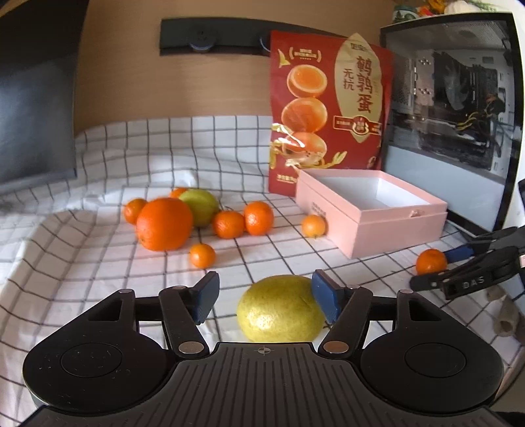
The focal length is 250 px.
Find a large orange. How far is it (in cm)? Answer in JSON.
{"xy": [164, 223], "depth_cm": 27.1}
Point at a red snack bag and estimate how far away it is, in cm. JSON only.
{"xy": [330, 86], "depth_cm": 41.5}
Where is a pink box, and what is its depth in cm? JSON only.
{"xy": [374, 212], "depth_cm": 27.7}
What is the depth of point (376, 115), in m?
0.440
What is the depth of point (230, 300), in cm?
22.9
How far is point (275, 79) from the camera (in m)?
0.423
